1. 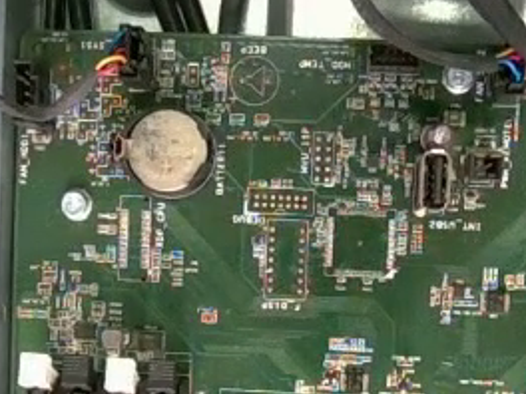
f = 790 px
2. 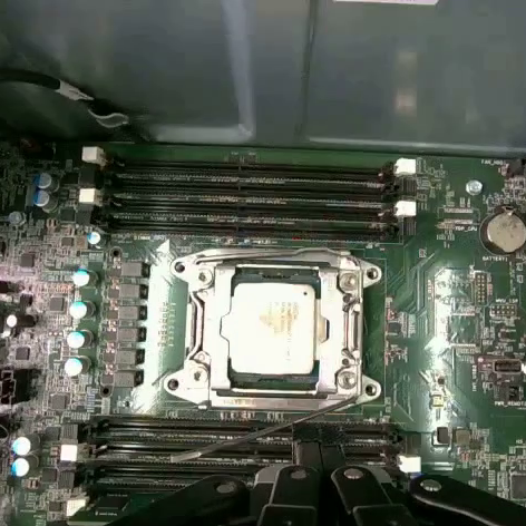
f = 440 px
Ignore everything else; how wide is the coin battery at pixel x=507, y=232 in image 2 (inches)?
~1 inch
